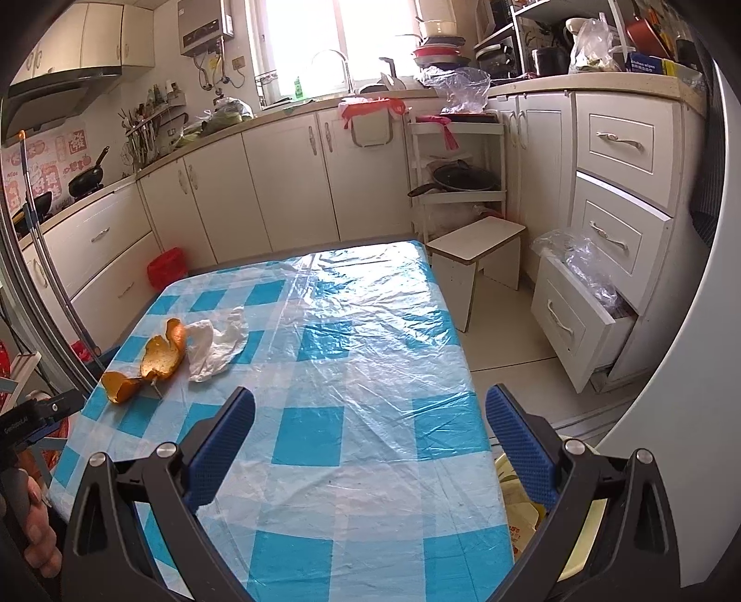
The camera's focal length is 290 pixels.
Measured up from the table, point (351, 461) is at 0.0 centimetres.
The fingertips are 8.8 centimetres off the table.
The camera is 19.4 centimetres above the table.
